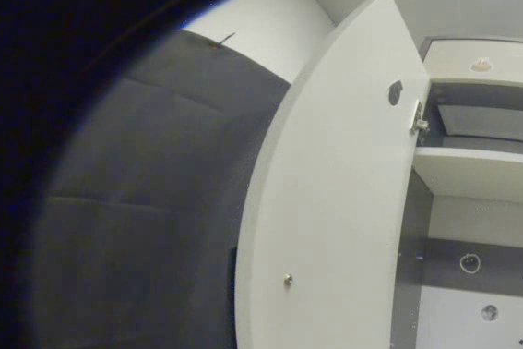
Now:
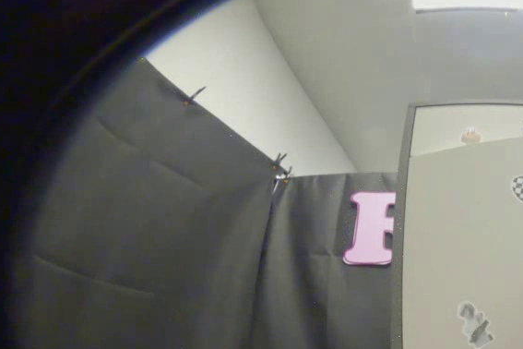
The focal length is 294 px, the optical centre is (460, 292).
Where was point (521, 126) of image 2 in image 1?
out of view
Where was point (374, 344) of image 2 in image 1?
hidden
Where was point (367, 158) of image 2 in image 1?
hidden
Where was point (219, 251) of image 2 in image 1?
[232, 170]
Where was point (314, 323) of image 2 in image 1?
hidden
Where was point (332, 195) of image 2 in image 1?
hidden
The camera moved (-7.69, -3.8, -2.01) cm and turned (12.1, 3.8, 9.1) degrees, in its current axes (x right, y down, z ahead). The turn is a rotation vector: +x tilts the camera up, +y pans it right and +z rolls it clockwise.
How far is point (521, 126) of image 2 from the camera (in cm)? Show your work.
Match in image 1: out of view, so can't triangulate
Depth ~ 48.8 cm
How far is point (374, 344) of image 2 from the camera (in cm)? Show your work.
Match in image 1: hidden, so can't triangulate
Depth ~ 97.2 cm
